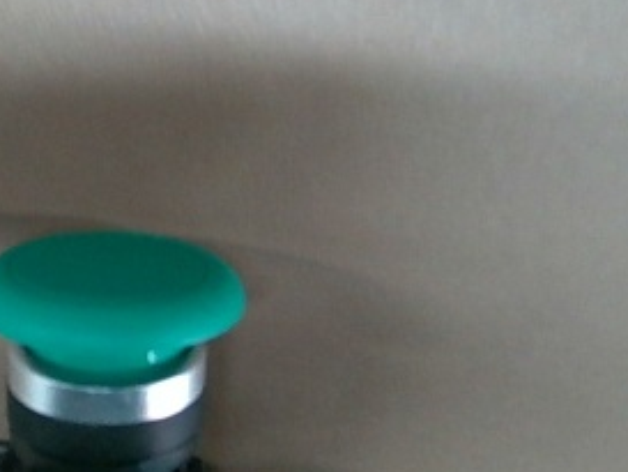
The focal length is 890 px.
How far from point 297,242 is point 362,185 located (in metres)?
0.014

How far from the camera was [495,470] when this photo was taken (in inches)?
6.57

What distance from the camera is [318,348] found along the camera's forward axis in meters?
0.158

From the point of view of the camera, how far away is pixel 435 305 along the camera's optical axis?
15.8cm

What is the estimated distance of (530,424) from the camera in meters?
0.165

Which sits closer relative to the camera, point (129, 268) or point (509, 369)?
point (129, 268)

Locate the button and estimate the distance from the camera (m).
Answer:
(106, 325), 0.118 m

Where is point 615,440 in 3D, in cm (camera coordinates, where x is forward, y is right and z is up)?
(16.8, 5.2, -3.6)

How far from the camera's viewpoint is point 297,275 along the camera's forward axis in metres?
0.154

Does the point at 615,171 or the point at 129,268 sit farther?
the point at 615,171

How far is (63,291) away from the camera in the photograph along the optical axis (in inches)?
4.75

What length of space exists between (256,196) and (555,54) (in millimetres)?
53

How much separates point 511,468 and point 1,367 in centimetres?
9.3

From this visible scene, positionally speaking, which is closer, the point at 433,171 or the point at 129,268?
the point at 129,268

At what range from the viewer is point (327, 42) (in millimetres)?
146

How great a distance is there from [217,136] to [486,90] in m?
0.044

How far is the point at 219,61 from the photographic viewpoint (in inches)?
5.69

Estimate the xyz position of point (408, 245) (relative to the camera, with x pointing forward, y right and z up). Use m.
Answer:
(0.155, 0.015, -0.001)
